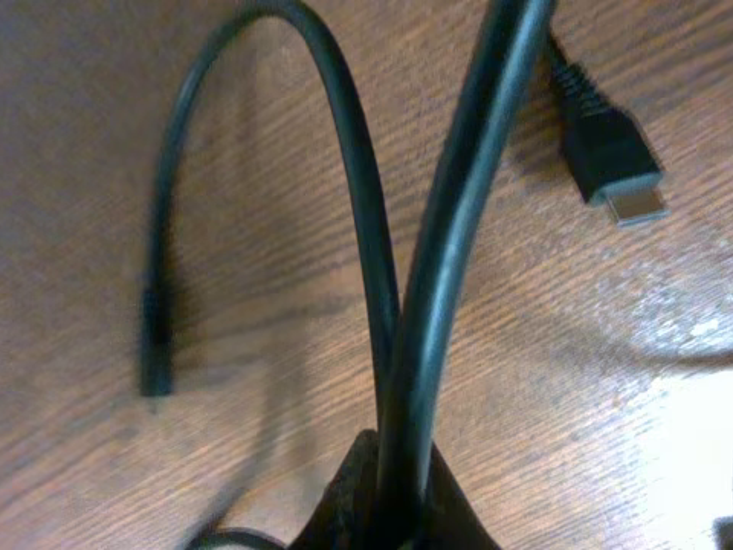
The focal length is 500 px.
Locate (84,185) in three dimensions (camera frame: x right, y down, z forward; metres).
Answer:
(-0.104, -0.033, 0.190)

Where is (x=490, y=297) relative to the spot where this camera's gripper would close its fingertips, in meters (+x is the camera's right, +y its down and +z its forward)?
(0.035, -0.027, 0.067)

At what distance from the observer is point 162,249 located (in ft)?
0.604

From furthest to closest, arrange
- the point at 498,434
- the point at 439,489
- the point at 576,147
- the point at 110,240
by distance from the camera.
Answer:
the point at 110,240 → the point at 498,434 → the point at 576,147 → the point at 439,489

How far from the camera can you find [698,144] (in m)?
0.146

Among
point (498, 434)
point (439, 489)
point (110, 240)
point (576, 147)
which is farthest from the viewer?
point (110, 240)

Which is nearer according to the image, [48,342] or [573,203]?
[573,203]

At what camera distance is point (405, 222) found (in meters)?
0.166

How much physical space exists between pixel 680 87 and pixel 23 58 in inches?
9.09

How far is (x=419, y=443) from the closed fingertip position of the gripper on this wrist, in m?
0.037

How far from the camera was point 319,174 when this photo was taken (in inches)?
6.74

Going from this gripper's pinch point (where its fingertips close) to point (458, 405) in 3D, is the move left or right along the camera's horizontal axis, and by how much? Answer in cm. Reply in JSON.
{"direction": "right", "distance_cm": 2.5}

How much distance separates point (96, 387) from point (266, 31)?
0.145 metres

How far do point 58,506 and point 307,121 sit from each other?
6.93 inches

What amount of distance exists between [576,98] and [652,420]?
0.105 m

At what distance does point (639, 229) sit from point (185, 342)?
160mm

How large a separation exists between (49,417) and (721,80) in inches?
10.38

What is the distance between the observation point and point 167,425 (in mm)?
188

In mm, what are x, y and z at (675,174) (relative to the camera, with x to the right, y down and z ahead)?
(97, -31, 148)

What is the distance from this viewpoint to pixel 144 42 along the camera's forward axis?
0.597 feet

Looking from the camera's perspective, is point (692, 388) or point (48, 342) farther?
point (48, 342)

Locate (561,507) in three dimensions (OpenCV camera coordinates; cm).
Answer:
(6.5, 7.8, 16.1)

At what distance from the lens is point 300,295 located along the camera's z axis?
0.574 ft

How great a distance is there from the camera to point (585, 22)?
5.96 inches

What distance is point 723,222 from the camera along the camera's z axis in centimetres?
14.6

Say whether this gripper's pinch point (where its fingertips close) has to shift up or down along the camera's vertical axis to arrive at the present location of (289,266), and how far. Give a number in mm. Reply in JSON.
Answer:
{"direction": "up", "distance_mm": 38}

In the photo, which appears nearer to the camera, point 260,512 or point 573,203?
point 573,203
